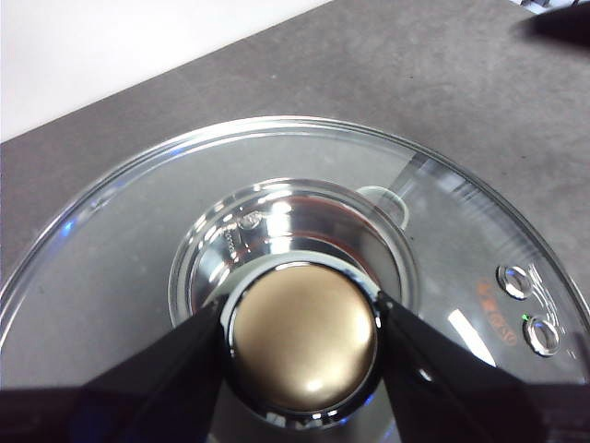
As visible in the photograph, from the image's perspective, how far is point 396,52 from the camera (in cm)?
85.6

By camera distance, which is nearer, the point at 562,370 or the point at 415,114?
the point at 562,370

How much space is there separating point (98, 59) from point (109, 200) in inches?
23.62

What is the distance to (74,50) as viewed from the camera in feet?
2.102

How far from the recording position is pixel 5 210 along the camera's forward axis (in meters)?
0.615

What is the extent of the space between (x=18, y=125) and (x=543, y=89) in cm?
91.2

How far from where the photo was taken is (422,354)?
0.090m

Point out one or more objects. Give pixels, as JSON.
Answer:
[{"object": "glass lid", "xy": [121, 277]}]

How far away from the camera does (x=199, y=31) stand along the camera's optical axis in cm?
77.0

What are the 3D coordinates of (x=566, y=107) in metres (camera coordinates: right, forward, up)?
(0.477, 0.758, 0.207)

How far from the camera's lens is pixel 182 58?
0.785 metres

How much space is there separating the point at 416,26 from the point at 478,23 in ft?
0.456

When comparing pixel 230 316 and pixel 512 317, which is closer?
pixel 230 316

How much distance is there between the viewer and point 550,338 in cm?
17.4

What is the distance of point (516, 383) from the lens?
73mm

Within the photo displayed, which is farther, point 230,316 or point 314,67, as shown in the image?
point 314,67

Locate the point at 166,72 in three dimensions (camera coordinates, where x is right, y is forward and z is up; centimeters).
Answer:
(-25.8, 80.1, 28.5)

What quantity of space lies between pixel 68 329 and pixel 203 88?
681 millimetres
